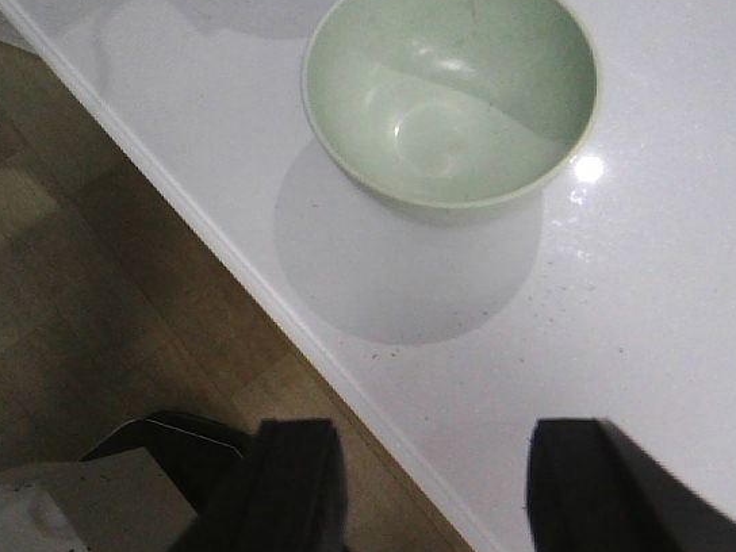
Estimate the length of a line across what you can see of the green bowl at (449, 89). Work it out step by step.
Physical size ≈ 12.7 cm
Edges: (303, 94), (595, 94)
Apparent size = 595 - 303 = 292 px
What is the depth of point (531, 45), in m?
0.326
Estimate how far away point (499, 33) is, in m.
0.334
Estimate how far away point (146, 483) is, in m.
0.806
